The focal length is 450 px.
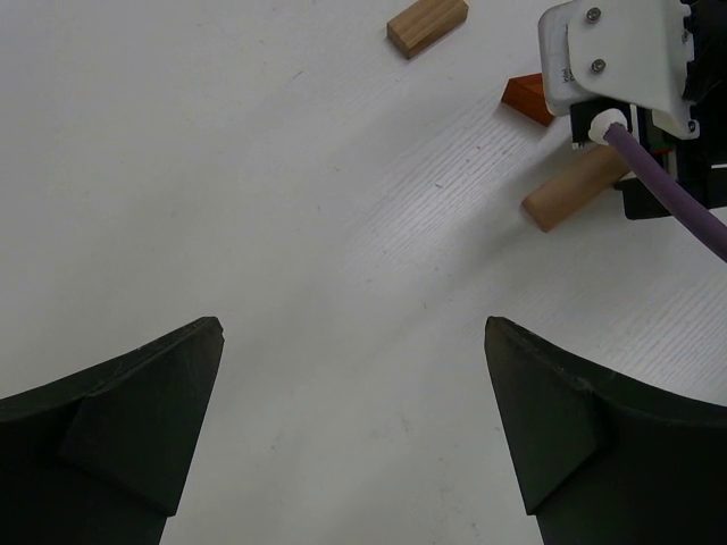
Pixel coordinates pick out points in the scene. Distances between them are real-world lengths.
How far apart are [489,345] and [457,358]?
0.582 feet

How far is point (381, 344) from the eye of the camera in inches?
12.74

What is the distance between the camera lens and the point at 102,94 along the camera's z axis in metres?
0.369

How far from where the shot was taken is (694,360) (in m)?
0.307

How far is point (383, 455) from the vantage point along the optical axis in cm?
31.2

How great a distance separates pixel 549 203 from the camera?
0.317m

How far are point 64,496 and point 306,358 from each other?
25.2 centimetres

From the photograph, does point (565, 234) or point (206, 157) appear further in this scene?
point (206, 157)

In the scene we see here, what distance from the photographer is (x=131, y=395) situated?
0.096m

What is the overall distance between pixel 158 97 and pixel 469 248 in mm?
282

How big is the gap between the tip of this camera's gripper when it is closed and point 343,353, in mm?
179

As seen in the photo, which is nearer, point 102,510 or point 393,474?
point 102,510

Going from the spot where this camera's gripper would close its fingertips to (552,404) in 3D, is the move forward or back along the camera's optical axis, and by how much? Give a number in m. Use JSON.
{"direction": "back", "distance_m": 0.053}

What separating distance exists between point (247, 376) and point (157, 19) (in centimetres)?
31.1

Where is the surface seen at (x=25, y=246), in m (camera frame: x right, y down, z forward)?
(-0.274, -0.026, 0.353)

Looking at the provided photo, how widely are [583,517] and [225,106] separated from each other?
0.368 meters

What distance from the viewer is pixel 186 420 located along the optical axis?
0.410 feet

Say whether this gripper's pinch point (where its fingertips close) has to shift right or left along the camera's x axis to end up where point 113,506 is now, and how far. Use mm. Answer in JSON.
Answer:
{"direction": "left", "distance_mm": 45}

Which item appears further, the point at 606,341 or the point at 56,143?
the point at 56,143

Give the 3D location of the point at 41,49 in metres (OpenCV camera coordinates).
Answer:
(-0.280, -0.198, 0.379)

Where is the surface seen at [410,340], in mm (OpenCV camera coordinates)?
(32, 44, 323)

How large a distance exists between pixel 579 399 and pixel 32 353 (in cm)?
39.4

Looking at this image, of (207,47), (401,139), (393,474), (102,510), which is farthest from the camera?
(207,47)

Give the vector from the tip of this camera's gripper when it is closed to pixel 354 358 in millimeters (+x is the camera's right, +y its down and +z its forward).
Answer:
(-3, 41, 174)

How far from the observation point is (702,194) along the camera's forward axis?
0.226 metres

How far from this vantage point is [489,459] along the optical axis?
30.7 centimetres

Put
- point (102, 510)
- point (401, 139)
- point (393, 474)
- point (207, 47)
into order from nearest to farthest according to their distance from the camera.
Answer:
point (102, 510), point (393, 474), point (401, 139), point (207, 47)
